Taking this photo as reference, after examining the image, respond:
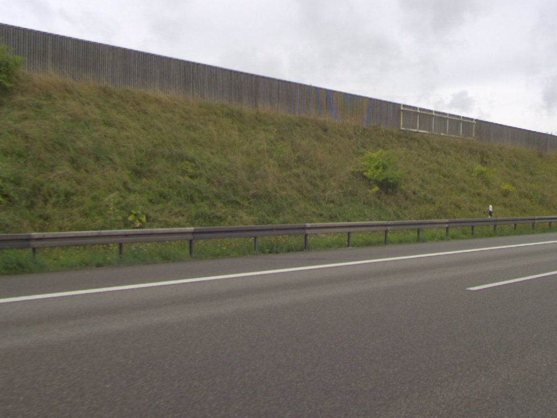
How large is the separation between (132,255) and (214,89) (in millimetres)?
17197

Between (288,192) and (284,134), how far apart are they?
6.07 meters

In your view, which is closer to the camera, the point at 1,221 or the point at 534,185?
the point at 1,221

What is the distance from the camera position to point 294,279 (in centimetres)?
989

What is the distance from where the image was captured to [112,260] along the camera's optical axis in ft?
42.6

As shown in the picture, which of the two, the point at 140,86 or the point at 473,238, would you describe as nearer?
the point at 473,238

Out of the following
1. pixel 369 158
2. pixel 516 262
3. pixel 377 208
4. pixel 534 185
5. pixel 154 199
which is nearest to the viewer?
pixel 516 262

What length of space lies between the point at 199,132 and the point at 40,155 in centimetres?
765

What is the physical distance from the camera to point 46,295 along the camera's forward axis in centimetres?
827

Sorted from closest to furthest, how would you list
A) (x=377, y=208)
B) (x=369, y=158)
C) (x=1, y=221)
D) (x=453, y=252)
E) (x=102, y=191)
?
(x=1, y=221) → (x=453, y=252) → (x=102, y=191) → (x=377, y=208) → (x=369, y=158)

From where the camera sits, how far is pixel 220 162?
22164 mm

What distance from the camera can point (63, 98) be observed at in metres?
21.5

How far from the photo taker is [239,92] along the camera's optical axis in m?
29.8

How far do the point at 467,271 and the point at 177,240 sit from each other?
783 cm

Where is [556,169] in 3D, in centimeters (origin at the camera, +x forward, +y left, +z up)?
(4777, -2530, 347)

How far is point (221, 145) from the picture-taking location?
23891 millimetres

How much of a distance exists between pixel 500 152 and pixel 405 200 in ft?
71.2

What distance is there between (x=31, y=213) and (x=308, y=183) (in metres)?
12.4

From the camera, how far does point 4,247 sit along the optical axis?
11102mm

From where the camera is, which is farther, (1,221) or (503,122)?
(503,122)

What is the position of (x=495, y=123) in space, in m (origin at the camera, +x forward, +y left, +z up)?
(48.29, -19.95, 7.51)

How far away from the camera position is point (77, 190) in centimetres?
1683

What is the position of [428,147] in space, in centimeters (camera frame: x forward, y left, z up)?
(3695, -1049, 416)
